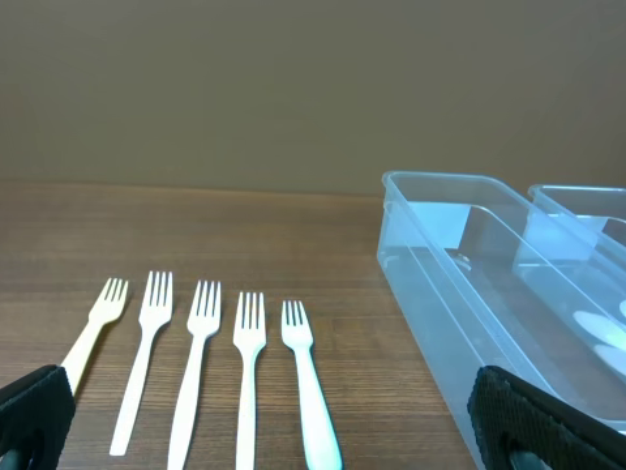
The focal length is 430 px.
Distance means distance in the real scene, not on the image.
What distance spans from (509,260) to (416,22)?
311mm

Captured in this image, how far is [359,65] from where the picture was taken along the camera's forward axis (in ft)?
1.839

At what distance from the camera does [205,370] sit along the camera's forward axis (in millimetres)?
319

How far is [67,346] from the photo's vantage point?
31.9cm

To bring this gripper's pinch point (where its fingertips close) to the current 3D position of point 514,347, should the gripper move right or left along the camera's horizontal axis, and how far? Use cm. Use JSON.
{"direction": "right", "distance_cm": 11.6}

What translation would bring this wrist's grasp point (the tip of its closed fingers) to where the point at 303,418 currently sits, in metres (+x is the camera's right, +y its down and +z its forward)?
(0.003, 0.092, 0.196)

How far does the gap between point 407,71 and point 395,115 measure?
5.9 cm

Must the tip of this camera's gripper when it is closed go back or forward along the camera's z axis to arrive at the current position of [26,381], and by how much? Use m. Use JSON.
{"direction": "back", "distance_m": 0.018}

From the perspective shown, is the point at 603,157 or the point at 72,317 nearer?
the point at 72,317

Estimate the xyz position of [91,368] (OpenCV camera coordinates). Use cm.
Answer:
(-16.6, 10.1, 30.3)

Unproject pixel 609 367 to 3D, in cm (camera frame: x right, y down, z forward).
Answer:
(25.2, 11.3, 38.2)

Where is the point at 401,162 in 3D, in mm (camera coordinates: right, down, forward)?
(128, -107, 638)

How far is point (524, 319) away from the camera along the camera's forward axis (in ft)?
1.403

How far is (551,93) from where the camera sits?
610 millimetres

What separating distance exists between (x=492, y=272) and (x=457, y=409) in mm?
230

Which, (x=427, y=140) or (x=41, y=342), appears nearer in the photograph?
(x=41, y=342)

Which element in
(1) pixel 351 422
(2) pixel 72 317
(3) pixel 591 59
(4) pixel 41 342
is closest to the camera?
(1) pixel 351 422

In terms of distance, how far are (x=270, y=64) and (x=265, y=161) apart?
0.132 m

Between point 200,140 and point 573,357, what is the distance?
494mm

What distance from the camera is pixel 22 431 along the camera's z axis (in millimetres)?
73

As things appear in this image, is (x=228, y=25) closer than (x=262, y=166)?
Yes

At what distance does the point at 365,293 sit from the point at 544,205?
0.668 ft

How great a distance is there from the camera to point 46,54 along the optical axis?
1.651 feet

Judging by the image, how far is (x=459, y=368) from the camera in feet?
0.975

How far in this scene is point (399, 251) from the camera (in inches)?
16.47

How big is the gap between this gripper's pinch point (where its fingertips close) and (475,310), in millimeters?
205

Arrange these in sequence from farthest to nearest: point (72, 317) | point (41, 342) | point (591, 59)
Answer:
1. point (591, 59)
2. point (72, 317)
3. point (41, 342)
